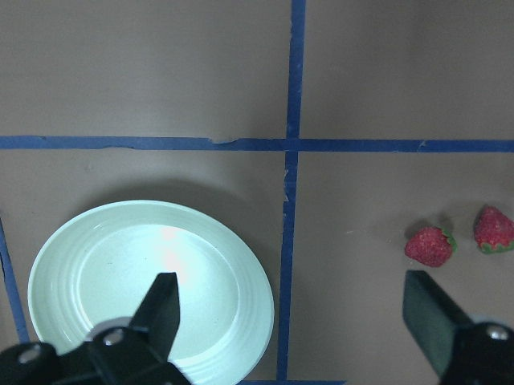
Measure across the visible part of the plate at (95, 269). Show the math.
Physical size: about 18.8 cm
Opposite edges: (35, 260), (273, 313)
Size in the image = sqrt((273 - 35)^2 + (313 - 260)^2) = 244 px
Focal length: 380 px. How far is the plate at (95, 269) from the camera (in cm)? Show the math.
Distance = focal length * physical size / size in the image = 380 * 18.8 / 244 = 29.3 cm
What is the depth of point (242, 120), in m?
0.278
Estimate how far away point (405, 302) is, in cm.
14.5
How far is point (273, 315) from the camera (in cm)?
30.3
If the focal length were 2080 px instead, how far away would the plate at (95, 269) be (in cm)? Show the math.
Distance = focal length * physical size / size in the image = 2080 * 18.8 / 244 = 160.3 cm
